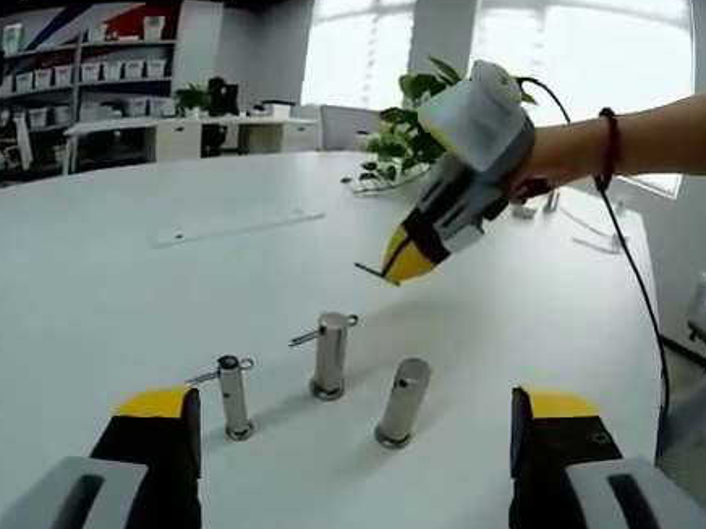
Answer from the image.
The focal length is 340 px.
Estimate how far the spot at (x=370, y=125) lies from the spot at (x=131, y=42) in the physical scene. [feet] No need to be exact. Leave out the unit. 14
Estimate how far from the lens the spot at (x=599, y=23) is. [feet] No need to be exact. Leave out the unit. 5
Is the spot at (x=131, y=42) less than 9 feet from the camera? no
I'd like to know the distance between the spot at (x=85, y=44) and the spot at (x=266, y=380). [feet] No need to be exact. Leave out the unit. 18
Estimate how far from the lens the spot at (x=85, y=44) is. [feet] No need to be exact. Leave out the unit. 10
